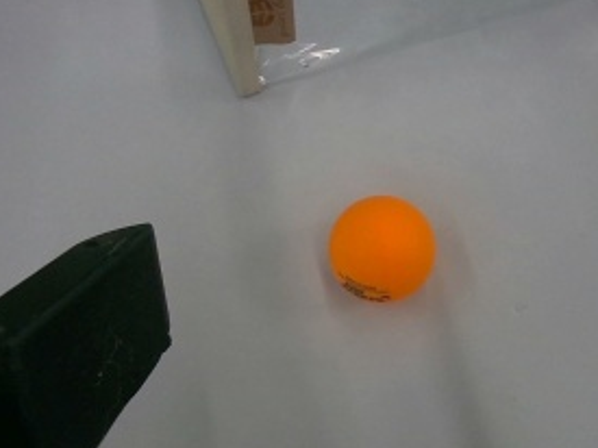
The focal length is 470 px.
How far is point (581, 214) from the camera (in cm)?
20.1
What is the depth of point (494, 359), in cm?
18.4
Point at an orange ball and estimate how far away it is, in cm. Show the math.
Position in the image: (383, 249)
Opposite edges: (382, 196), (382, 301)
Apparent size = 301 - 196 = 105 px
Actual size: about 3.7 cm
Distance = focal length * actual size / apparent size = 470 * 3.7 / 105 = 16.6 cm
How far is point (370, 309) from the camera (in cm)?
19.2
